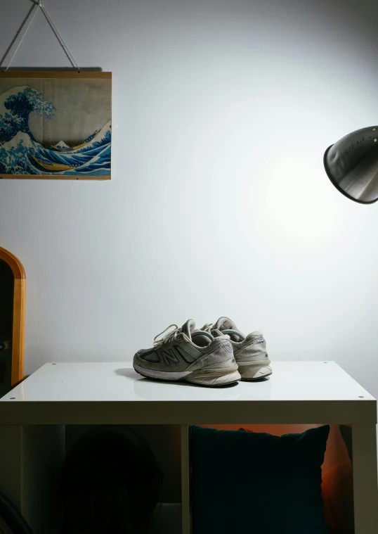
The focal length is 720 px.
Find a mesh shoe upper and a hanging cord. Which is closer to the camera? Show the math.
Mesh shoe upper: pixel (185, 350), depth ≈ 172.1 cm
Hanging cord: pixel (23, 37), depth ≈ 208.5 cm
Depths: 172.1 < 208.5
Closer: mesh shoe upper
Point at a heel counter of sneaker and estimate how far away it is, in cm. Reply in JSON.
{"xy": [252, 347], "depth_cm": 176.4}
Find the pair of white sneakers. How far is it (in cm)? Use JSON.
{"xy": [205, 355], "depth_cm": 170.0}
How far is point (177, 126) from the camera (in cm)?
207.8
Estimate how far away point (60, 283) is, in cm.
207.4
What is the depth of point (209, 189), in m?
2.07
